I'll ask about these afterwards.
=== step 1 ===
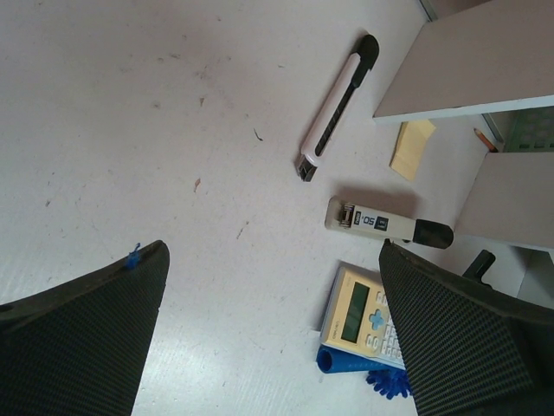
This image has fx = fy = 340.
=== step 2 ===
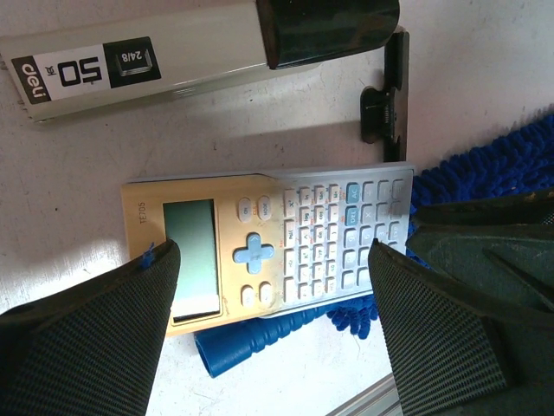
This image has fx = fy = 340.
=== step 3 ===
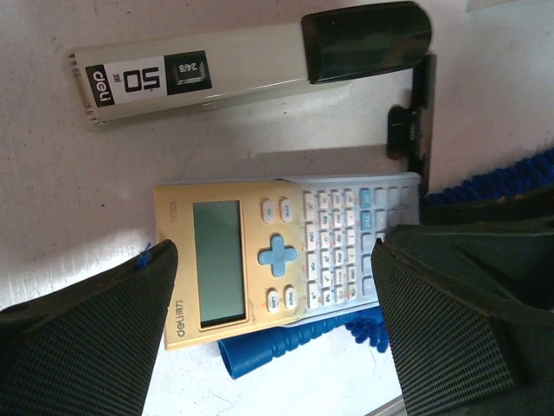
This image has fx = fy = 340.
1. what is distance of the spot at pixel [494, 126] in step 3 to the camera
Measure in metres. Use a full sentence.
Seen from the camera, the spot at pixel [494, 126] in step 3 lies at a depth of 0.299 metres.
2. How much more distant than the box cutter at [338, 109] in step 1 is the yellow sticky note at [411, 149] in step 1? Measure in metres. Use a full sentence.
The depth gap between the box cutter at [338, 109] in step 1 and the farther yellow sticky note at [411, 149] in step 1 is 0.085 metres.
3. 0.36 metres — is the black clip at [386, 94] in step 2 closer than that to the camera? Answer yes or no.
Yes
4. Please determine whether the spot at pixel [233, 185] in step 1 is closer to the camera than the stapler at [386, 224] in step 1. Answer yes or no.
Yes
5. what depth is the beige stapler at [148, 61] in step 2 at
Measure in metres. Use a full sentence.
The beige stapler at [148, 61] in step 2 sits 0.110 metres from the camera.
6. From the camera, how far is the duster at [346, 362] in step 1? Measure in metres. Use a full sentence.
The camera depth at the duster at [346, 362] in step 1 is 0.354 metres.
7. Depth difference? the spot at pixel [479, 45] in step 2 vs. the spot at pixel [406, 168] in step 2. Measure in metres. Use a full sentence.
The depth of the spot at pixel [479, 45] in step 2 exceeds that of the spot at pixel [406, 168] in step 2 by 0.080 metres.
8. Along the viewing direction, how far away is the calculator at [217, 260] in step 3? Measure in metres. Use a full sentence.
The calculator at [217, 260] in step 3 appears at a camera distance of 0.163 metres.
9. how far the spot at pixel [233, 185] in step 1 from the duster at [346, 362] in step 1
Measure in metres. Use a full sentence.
The segment joining the spot at pixel [233, 185] in step 1 and the duster at [346, 362] in step 1 has a length of 0.223 metres.
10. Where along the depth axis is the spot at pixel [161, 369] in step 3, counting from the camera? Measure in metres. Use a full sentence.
The estimated depth of the spot at pixel [161, 369] in step 3 from the camera is 0.189 metres.
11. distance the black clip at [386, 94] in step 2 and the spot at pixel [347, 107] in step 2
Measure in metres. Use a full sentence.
The distance of the black clip at [386, 94] in step 2 from the spot at pixel [347, 107] in step 2 is about 0.030 metres.
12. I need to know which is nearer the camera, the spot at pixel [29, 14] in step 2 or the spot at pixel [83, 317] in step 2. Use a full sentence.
For the spot at pixel [29, 14] in step 2 versus the spot at pixel [83, 317] in step 2, closer to the camera is the spot at pixel [83, 317] in step 2.
